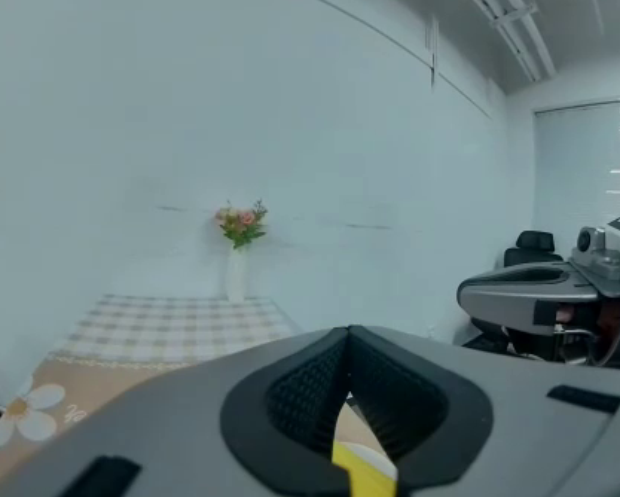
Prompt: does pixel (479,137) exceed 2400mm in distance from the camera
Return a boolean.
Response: false

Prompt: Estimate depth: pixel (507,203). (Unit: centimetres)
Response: roughly 169.3cm

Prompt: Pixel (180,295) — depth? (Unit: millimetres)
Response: roughly 772mm

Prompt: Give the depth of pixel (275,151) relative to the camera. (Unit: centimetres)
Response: roughly 80.6cm

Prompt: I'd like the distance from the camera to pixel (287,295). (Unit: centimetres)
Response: roughly 93.0cm

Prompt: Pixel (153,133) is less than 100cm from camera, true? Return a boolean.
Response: true

